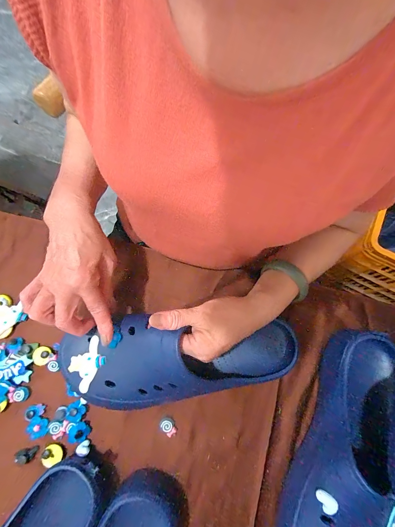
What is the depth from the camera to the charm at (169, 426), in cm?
31.9
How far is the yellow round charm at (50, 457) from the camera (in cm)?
30.6
